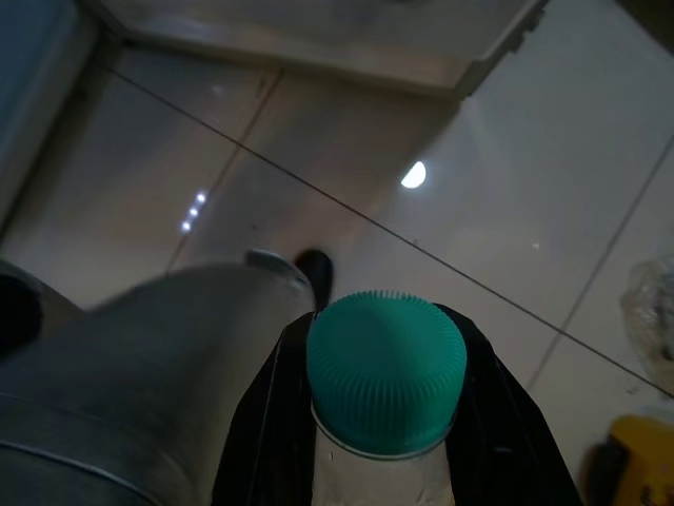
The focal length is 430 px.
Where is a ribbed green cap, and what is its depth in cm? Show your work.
Pixel: (384, 352)
Opposite edges: (387, 292), (387, 455)
Size in the image = 455 - 292 = 163 px
Actual size ≈ 2.9 cm
Distance = focal length * actual size / size in the image = 430 * 2.9 / 163 = 7.7 cm
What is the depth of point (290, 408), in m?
0.073
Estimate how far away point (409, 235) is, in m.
0.653
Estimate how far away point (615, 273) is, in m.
0.644
